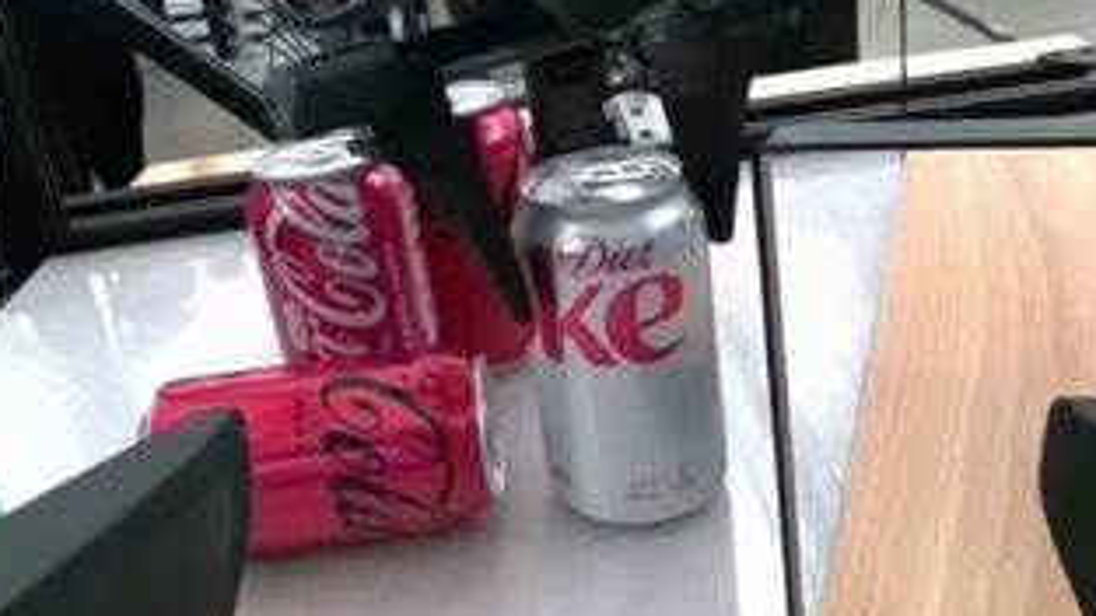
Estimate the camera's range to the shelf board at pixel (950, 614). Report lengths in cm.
28.3 centimetres
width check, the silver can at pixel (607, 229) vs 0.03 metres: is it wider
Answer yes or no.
yes
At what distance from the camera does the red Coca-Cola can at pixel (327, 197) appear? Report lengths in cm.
42.2 centimetres
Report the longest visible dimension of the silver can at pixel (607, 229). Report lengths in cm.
13.1 centimetres
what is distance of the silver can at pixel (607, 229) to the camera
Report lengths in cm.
35.3 centimetres
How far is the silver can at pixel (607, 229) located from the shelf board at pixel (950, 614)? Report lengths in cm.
14.6 centimetres
